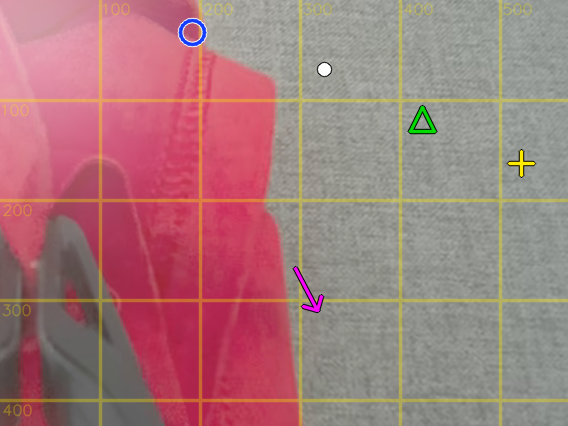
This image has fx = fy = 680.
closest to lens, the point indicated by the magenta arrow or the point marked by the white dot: the point indicated by the magenta arrow
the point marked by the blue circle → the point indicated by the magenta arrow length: 6 centimetres
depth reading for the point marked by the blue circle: 14 centimetres
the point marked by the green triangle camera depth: 17 centimetres
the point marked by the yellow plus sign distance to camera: 17 centimetres
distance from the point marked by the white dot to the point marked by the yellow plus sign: 5 centimetres
